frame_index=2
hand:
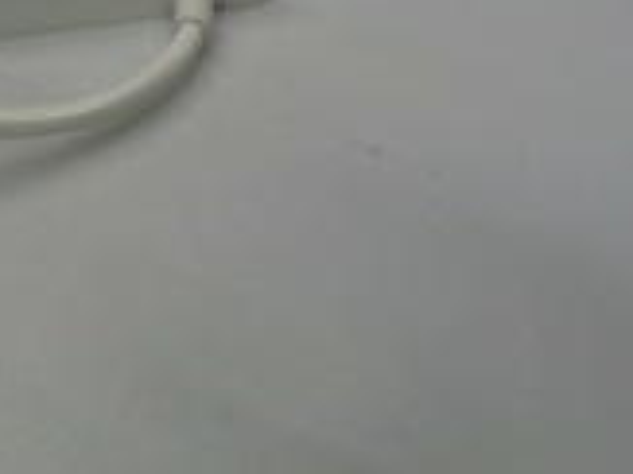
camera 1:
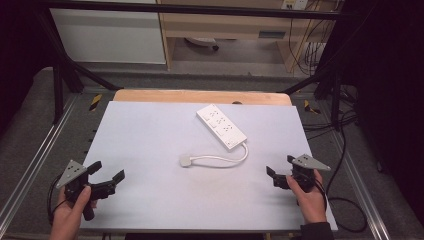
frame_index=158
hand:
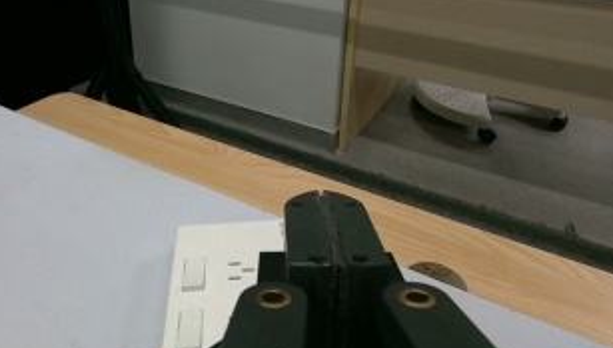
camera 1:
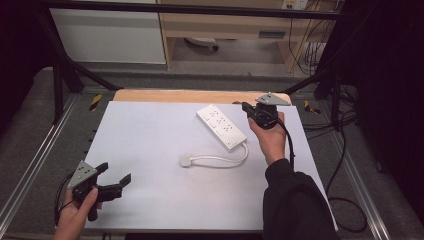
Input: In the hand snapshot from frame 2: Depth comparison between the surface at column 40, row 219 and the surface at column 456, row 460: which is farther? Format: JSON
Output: {"result": "surface at column 40, row 219"}
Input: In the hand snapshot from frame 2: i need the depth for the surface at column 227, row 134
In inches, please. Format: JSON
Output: {"result_in": 8.0}
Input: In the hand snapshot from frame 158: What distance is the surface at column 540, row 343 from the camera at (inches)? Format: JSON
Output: {"result_in": 10.8}
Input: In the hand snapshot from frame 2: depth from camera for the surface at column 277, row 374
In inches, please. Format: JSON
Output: {"result_in": 6.3}
